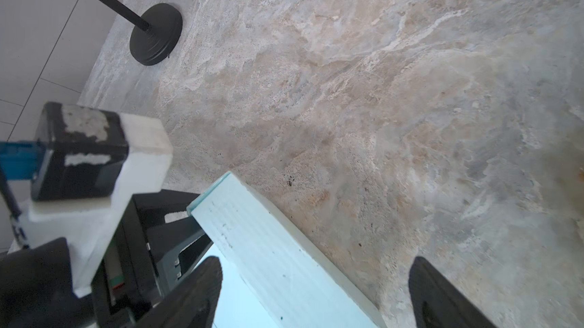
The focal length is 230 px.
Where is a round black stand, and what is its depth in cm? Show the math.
Pixel: (152, 43)
Opposite edges: (138, 61), (173, 7)
Size in the image = √((173 - 138)² + (61 - 7)²) = 64 px
True size ≈ 11.2 cm
Distance = focal length × true size / size in the image = 230 × 11.2 / 64 = 40.2 cm
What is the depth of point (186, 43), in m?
0.404
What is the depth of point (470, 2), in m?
0.253
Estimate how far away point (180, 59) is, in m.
0.399
